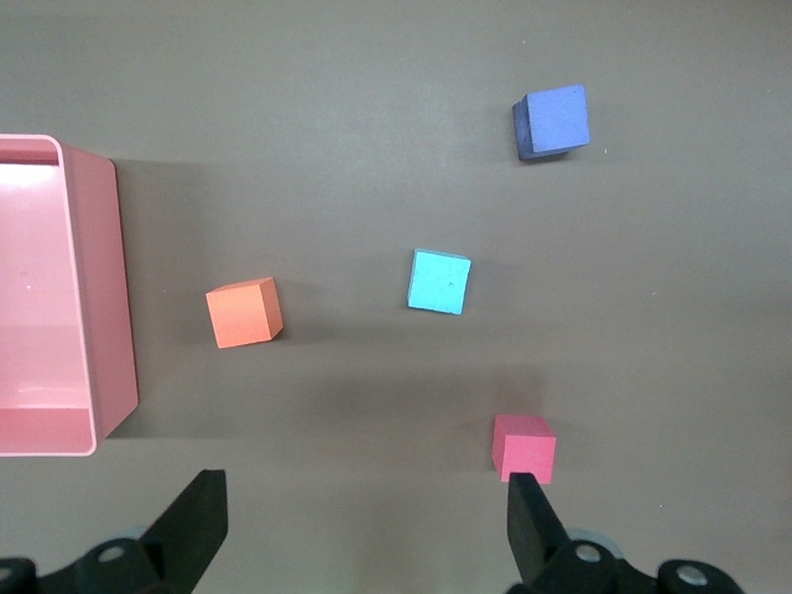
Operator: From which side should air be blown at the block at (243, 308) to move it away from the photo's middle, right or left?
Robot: right
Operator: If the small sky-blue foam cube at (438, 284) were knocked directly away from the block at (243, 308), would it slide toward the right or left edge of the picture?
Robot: right
